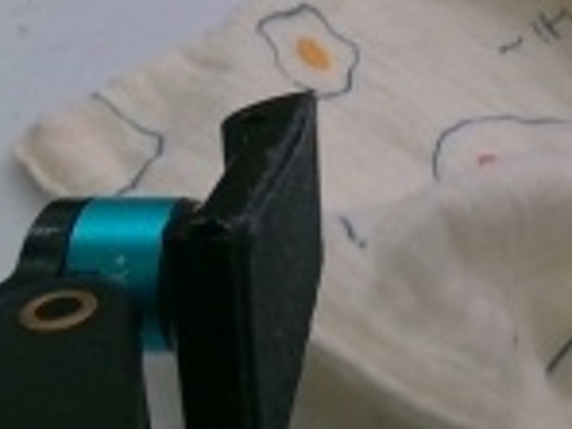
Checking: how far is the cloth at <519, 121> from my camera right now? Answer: 0.193 m.
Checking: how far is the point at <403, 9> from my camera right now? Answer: 0.216 m.
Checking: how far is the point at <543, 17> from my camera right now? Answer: 0.207 m.
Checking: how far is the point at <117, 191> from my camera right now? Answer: 0.185 m.
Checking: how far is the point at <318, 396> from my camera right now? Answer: 0.157 m.
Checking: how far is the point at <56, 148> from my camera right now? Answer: 0.192 m.
